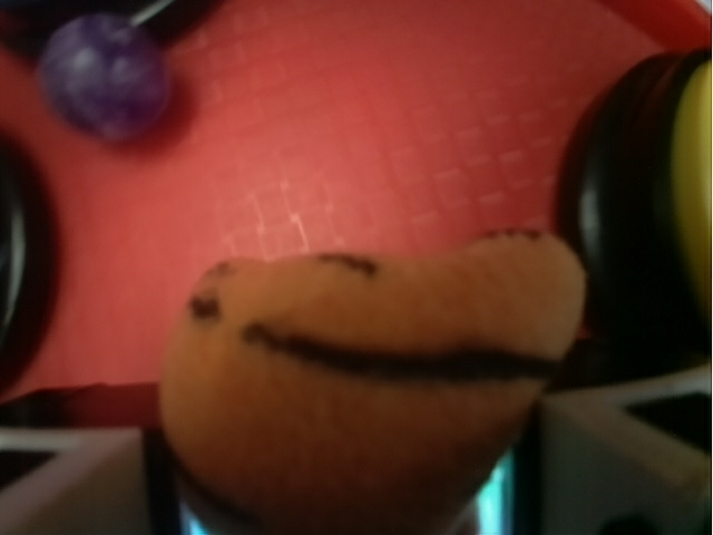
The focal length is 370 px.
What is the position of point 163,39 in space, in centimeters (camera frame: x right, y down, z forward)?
(-4.4, -5.9, 8.8)

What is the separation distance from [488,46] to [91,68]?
89 millimetres

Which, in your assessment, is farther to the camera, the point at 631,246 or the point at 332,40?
the point at 332,40

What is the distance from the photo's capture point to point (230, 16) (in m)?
0.090

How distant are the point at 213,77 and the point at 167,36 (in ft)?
0.055

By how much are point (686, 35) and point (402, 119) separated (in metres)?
0.086

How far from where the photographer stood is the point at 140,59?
0.070 metres

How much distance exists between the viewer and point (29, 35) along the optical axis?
78 millimetres

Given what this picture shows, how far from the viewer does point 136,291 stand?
0.086 metres

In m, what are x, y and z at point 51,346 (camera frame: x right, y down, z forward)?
(-0.071, 0.018, 0.086)

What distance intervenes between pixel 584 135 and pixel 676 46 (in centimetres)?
5.0

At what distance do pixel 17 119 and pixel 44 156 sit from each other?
16 millimetres

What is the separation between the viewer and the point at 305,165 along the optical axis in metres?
0.086

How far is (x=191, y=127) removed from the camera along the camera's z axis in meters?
0.088

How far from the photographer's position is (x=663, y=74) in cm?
6.7

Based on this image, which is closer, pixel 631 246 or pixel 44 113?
pixel 631 246

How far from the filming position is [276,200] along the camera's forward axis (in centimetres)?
8.6

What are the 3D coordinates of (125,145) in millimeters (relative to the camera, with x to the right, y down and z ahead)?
(-53, -32, 88)

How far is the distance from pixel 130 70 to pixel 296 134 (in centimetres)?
3.7

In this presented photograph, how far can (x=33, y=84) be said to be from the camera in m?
0.091
